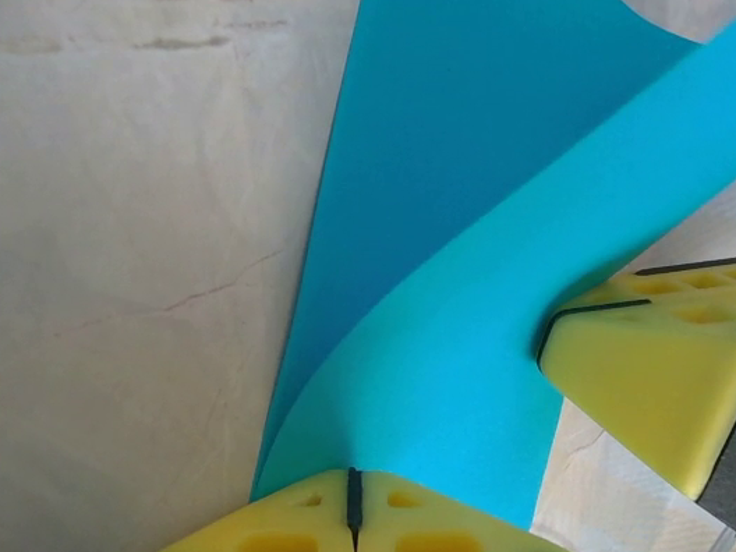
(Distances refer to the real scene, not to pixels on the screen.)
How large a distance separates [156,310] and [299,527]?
3.4 centimetres

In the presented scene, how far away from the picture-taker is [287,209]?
0.070 m

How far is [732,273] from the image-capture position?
5.34 inches

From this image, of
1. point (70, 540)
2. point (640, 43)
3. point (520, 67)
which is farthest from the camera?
point (640, 43)

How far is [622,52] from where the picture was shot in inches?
4.47

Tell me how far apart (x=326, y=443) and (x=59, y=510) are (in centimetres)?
3.9

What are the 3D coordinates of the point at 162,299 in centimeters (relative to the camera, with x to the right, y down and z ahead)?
(-2.3, 0.3, 6.1)

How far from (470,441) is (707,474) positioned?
0.045 metres

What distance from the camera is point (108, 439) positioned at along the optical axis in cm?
6.0

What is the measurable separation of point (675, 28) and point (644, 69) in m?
0.025

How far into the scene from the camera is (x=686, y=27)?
13.9cm

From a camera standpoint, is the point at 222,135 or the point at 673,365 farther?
the point at 673,365

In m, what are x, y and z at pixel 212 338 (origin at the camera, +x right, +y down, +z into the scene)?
(-0.019, 0.008, 0.066)

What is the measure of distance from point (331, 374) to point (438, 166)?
36 millimetres

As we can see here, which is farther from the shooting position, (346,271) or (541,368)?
(541,368)

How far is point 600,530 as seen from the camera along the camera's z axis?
21.4 cm

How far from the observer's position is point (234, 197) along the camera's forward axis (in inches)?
2.51

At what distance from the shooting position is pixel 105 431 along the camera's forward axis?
0.060 metres

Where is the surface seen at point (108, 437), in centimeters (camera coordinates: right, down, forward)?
(-2.9, 1.8, 6.0)

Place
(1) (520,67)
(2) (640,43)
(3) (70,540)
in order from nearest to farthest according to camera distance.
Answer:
1. (3) (70,540)
2. (1) (520,67)
3. (2) (640,43)

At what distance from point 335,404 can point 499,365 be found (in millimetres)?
47

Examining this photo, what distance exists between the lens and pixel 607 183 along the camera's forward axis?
12.4cm
